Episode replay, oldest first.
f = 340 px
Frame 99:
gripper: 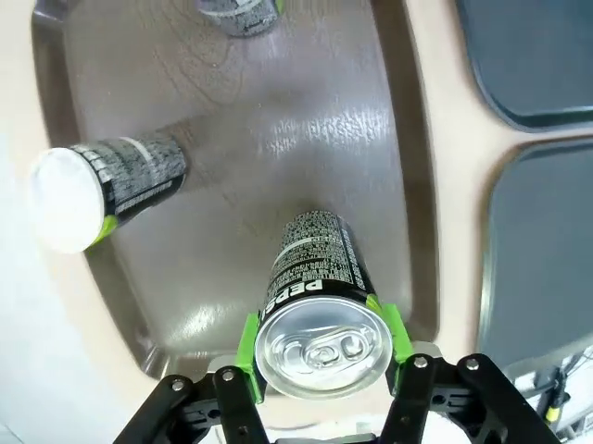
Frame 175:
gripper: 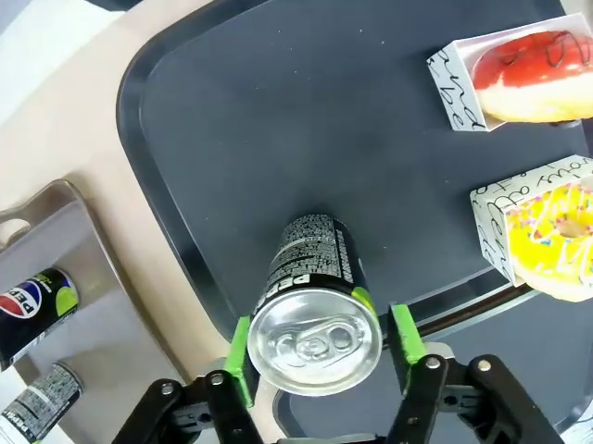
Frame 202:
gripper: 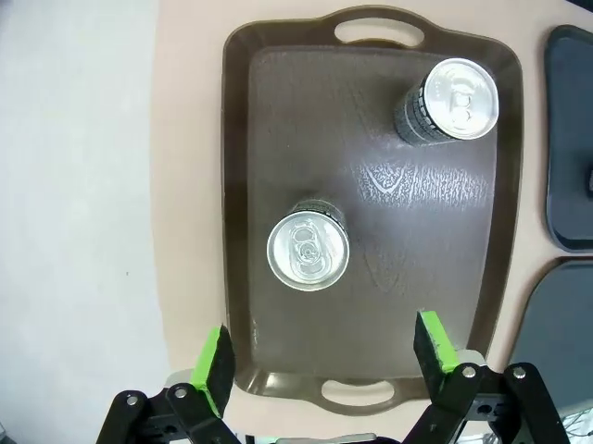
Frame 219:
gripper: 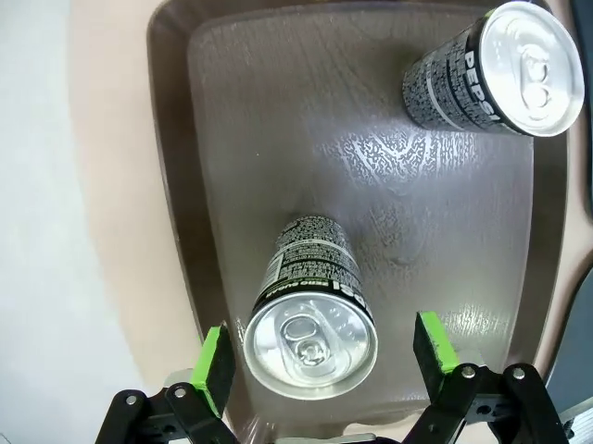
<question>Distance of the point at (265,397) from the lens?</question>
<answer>About 28.2 centimeters</answer>
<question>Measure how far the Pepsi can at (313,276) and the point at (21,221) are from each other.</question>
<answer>About 29.4 centimeters</answer>
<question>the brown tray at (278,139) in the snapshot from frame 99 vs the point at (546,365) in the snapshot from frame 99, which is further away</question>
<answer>The point at (546,365) in the snapshot from frame 99</answer>
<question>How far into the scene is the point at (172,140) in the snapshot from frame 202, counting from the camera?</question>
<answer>About 32.3 centimeters</answer>
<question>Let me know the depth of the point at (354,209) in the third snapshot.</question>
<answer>About 31.6 centimeters</answer>
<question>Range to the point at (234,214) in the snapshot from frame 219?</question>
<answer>About 23.0 centimeters</answer>
